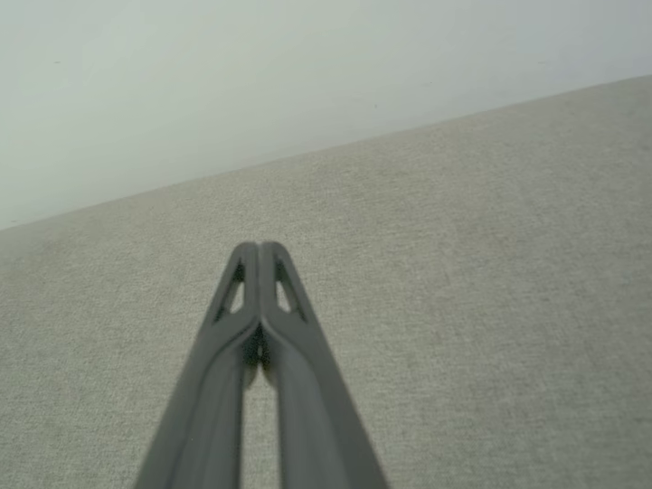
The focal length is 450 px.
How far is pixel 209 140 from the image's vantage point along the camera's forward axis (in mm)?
657

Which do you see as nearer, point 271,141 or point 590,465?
point 590,465

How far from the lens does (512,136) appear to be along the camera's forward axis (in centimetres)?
40.9

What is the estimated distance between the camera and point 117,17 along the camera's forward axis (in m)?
0.546

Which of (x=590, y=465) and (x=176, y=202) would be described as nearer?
(x=590, y=465)

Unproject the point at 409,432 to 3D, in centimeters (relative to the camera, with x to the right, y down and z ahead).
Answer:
(3.9, 9.0, 22.4)

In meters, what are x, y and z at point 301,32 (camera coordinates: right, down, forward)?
(-0.031, -0.276, 0.566)

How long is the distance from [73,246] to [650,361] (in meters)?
0.477

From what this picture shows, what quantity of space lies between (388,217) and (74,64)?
0.527 m

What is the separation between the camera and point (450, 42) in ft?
1.909

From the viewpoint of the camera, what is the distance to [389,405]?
23.5cm

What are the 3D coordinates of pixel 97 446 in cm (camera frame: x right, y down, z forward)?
(-13.5, 12.1, 24.8)

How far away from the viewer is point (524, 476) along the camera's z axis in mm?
204

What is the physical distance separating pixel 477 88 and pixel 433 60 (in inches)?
2.85

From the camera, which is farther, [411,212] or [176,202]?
[176,202]

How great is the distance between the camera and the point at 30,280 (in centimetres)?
40.8

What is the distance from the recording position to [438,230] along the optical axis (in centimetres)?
32.4

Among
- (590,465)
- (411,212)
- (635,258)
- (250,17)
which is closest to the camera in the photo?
(590,465)

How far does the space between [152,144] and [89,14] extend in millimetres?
198

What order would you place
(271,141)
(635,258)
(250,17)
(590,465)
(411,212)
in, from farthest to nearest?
1. (271,141)
2. (250,17)
3. (411,212)
4. (635,258)
5. (590,465)

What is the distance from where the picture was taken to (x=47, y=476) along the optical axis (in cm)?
24.1

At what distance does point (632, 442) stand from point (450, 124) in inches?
13.22

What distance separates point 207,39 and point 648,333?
21.82 inches
